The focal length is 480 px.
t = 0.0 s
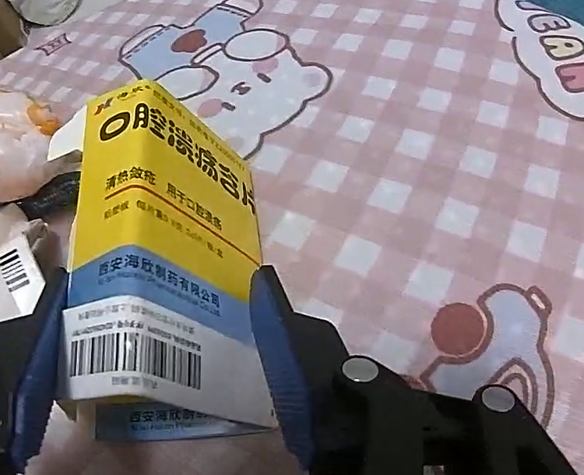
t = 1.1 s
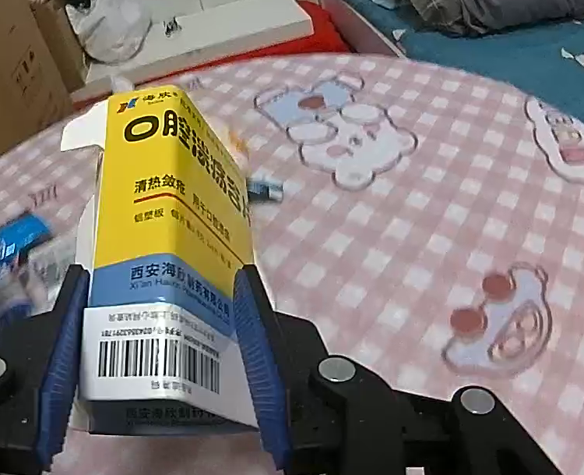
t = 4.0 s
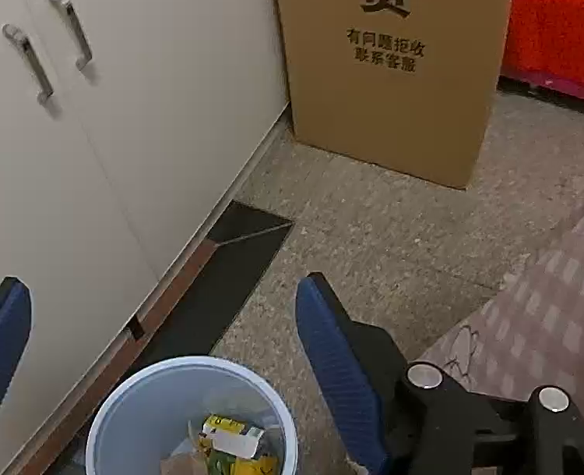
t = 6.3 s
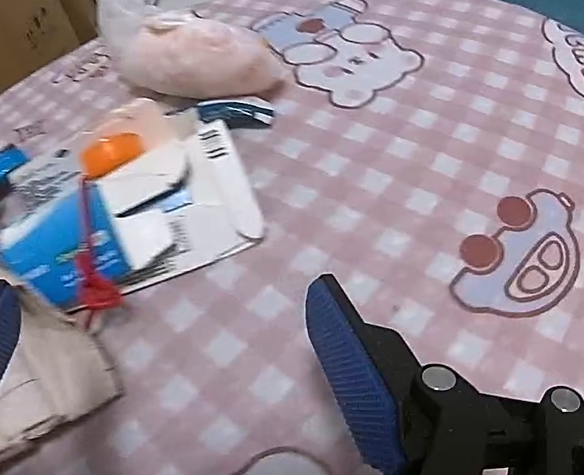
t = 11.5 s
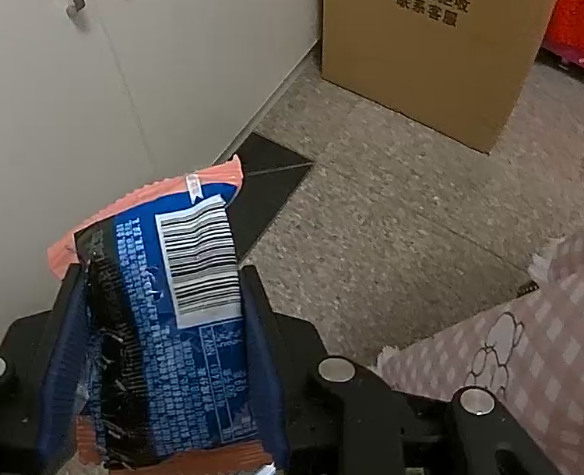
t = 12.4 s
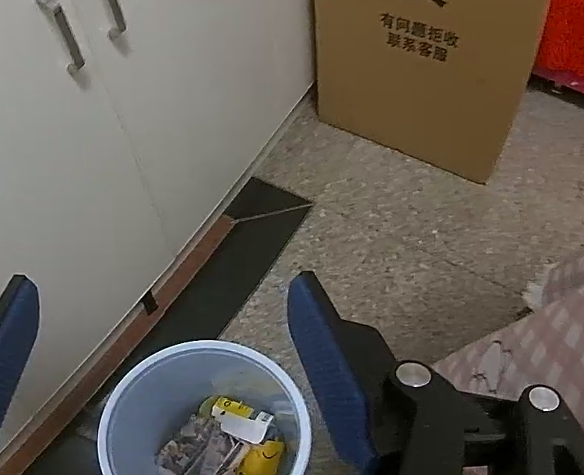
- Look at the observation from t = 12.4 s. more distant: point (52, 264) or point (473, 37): Point (473, 37)
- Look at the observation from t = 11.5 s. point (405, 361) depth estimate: 473 millimetres
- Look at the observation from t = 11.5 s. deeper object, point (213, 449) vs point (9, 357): Point (213, 449)
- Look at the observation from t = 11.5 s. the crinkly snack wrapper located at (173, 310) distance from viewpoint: 102 millimetres
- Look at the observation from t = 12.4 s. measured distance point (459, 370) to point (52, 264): 486 millimetres
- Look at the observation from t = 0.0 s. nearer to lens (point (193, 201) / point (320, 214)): Point (193, 201)
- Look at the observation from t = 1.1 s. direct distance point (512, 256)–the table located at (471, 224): 30 millimetres
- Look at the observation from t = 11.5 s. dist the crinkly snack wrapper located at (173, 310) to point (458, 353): 314 millimetres
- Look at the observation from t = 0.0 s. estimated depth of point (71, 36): 274 millimetres
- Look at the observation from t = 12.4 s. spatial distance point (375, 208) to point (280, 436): 488 millimetres
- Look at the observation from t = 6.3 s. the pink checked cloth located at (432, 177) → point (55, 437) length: 182 millimetres
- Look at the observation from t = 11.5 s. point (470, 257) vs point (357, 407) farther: Point (470, 257)
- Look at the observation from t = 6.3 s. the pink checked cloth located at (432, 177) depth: 202 millimetres
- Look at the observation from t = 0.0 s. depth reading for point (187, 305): 104 millimetres
